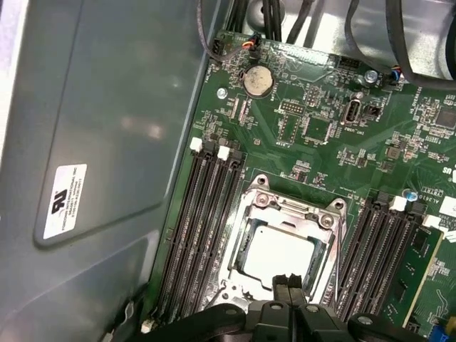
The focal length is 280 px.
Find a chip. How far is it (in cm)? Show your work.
Pixel: (445, 119)
Endpoints: (444, 127), (449, 109)
Span in the image = √((449 − 444)² + (127 − 109)²) = 19 px
Physical span ≈ 1.1 cm
Depth = focal length × physical span ÷ span in the image = 280 × 1.1 ÷ 19 = 16.2 cm
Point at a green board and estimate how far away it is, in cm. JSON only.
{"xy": [317, 158], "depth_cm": 19.4}
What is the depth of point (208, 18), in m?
0.186
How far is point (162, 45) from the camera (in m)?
0.147
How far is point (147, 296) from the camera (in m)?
0.232
